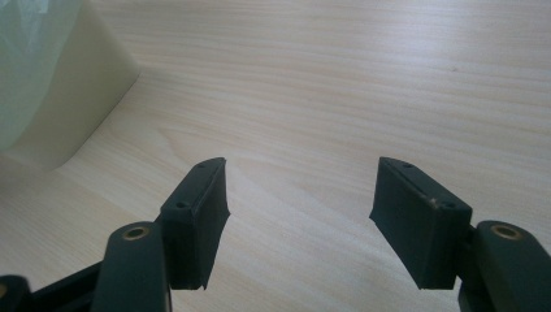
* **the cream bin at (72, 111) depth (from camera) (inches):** 9.4
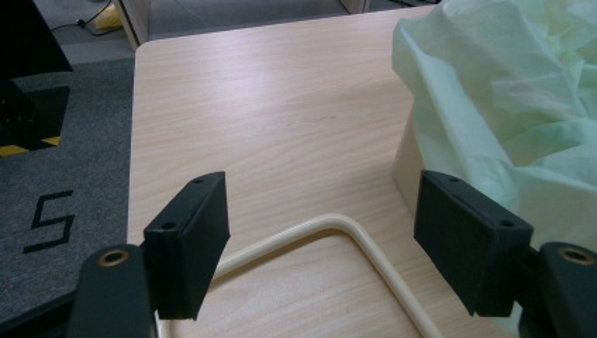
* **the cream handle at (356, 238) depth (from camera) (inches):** 9.2
